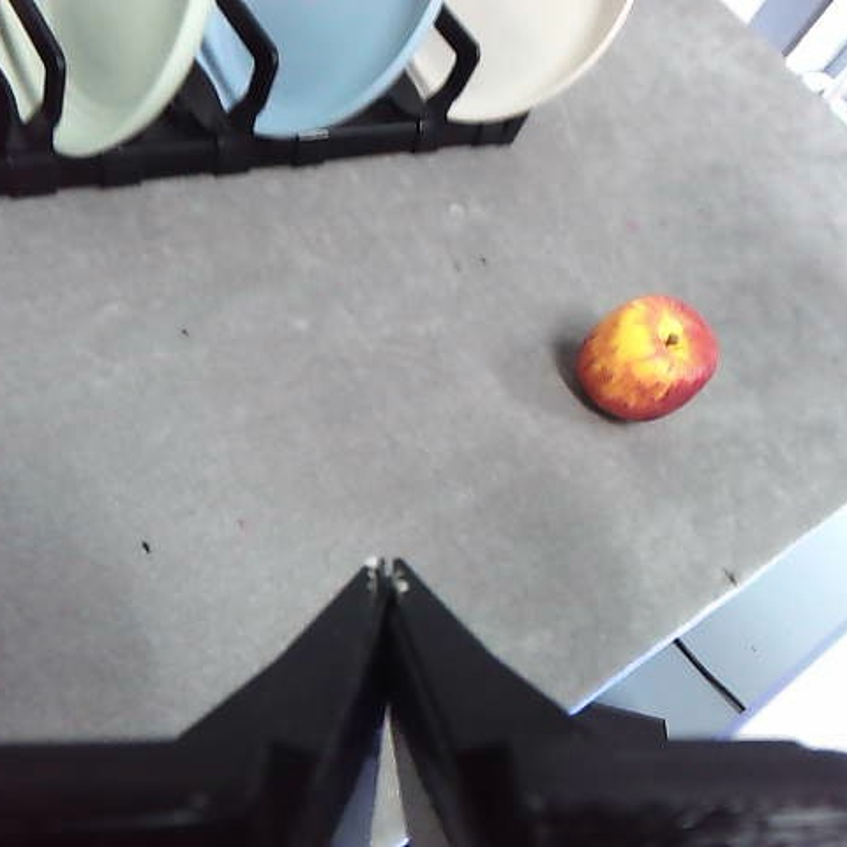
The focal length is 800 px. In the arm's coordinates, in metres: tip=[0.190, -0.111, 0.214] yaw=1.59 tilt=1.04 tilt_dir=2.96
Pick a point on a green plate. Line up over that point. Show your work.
Green plate: pixel (108, 62)
Where the gripper would land: (195, 832)
Offset right in the picture ≈ -0.103 m
Offset up in the picture ≈ 0.347 m
Picture right, in the arm's axes = (cos(yaw), sin(yaw)) = (cos(1.59), sin(1.59)) = (-0.019, 1.000)
Picture up, in the arm's axes = (-sin(yaw), cos(yaw)) = (-1.000, -0.019)
Move = offset right * picture right + offset up * picture up = -0.103 * (-0.019, 1.000) + 0.347 * (-1.000, -0.019) = (-0.345, -0.110) m
Goal = tip + move = (0.190, -0.111) + (-0.345, -0.110) = (-0.155, -0.221) m
Length of the move = sqrt((-0.345)^2 + (-0.110)^2) = 0.362 m
Lined up before the move (within 0.02 m)? 0.362 >= 0.02, so no
